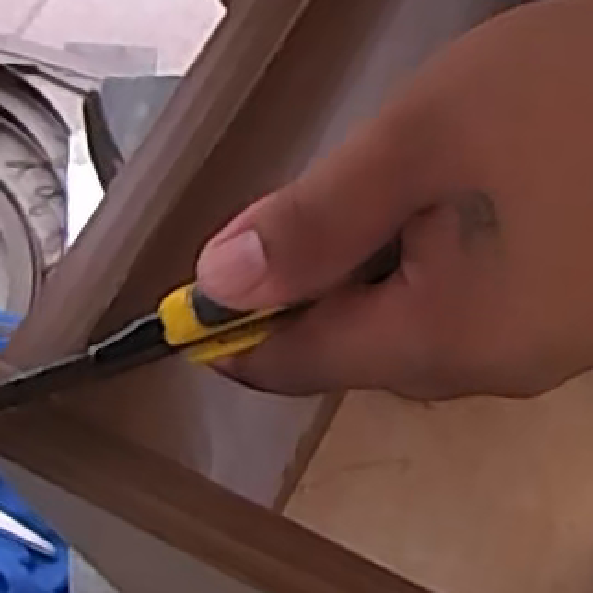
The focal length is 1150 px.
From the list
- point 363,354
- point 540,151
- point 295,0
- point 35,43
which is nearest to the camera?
point 540,151

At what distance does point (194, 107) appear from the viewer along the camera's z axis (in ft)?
1.035

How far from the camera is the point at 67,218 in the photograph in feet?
2.473

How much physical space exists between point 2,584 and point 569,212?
505 mm

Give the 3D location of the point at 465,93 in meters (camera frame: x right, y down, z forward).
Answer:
(0.034, -0.041, 0.233)

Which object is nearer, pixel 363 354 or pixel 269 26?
pixel 363 354

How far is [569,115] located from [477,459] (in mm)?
498

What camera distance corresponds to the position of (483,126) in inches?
9.02

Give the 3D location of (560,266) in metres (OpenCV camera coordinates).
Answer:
(0.052, -0.006, 0.226)

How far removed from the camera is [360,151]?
243 mm

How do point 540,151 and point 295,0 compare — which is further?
point 295,0

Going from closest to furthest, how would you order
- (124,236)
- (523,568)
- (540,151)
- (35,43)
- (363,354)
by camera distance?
(540,151) → (363,354) → (124,236) → (523,568) → (35,43)

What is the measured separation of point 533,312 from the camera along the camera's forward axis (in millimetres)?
230

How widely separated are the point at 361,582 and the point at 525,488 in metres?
0.446

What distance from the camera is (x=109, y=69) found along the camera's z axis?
83.6 cm

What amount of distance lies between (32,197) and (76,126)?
60 mm

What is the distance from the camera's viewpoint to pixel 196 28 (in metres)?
0.851

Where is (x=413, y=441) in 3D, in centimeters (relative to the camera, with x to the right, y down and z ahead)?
(7.2, 9.0, 70.6)

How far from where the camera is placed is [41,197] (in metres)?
0.783

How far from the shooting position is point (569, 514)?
0.682 m

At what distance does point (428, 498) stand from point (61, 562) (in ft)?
0.725

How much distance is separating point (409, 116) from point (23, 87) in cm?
62.2
